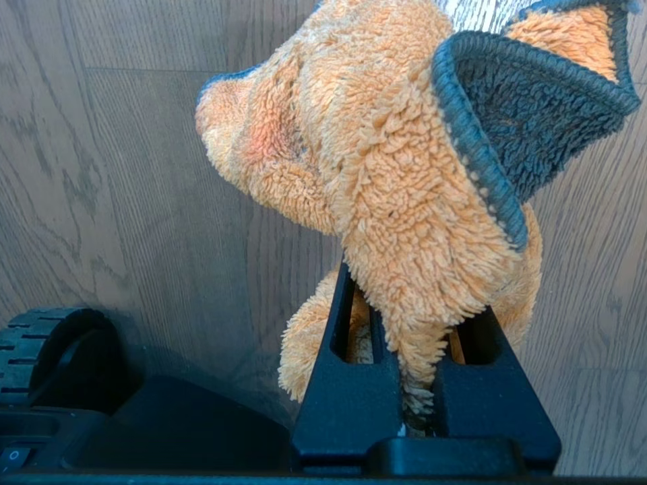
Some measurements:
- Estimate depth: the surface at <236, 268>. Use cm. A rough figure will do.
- 46 cm.
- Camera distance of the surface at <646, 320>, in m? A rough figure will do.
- 0.41 m.
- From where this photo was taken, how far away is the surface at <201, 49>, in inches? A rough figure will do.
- 15 in.
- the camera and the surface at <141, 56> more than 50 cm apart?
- No.
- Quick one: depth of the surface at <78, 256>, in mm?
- 484 mm.
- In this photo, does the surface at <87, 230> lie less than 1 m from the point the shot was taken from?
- Yes.
